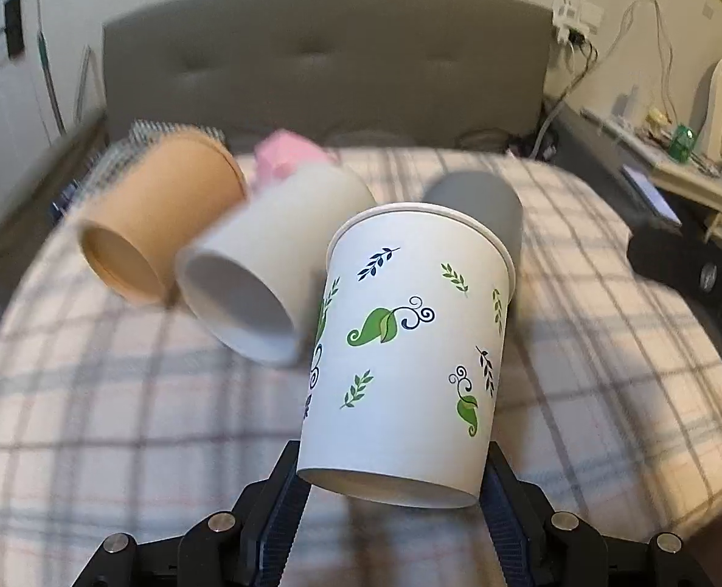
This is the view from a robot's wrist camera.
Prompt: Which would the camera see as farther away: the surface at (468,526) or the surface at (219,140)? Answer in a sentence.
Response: It's the surface at (219,140).

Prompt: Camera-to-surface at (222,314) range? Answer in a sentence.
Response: It's roughly 191 millimeters from the lens.

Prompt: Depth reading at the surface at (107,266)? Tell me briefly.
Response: 208 millimeters.

